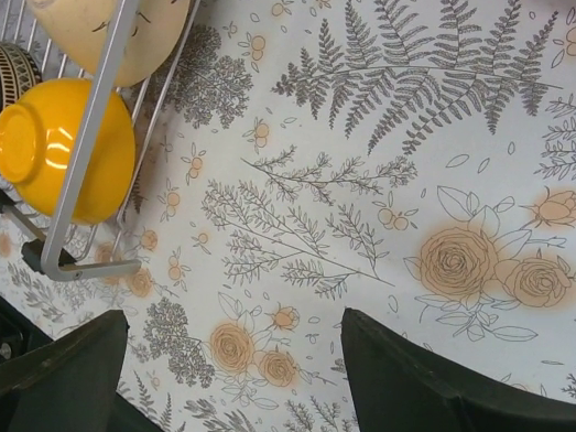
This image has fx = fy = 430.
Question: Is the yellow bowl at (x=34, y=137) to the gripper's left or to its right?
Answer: Left

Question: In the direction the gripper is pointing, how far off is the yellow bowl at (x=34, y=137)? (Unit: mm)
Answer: ~158 millimeters

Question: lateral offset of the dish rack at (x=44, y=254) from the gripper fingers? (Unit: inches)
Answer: 5.2 inches left

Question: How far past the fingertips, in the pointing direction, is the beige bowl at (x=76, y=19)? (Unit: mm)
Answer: ~189 millimeters

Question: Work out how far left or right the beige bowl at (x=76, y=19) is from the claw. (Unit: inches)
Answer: 3.7 inches left

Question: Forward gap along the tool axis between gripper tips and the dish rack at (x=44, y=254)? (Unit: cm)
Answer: ~11.3 centimeters

